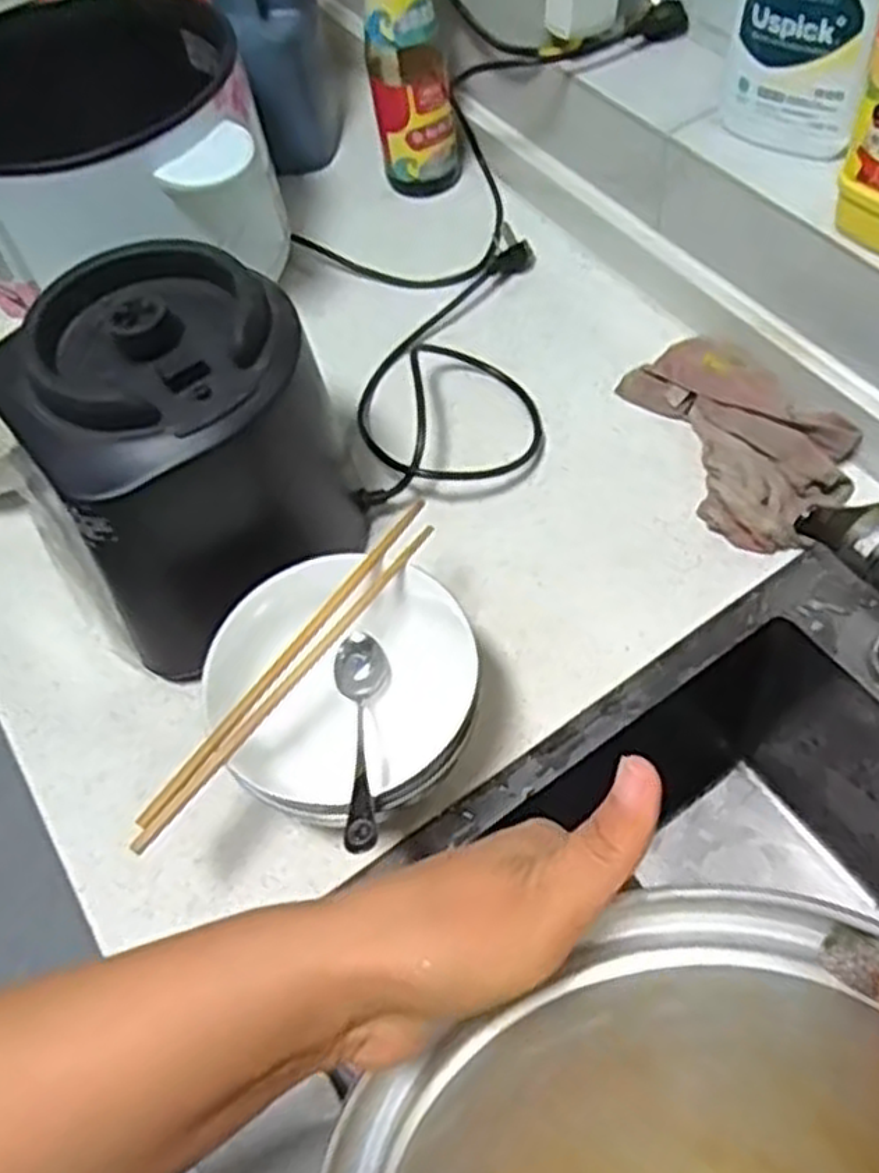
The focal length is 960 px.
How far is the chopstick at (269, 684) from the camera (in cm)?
51.6
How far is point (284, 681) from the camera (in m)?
0.52
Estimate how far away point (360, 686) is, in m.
0.50
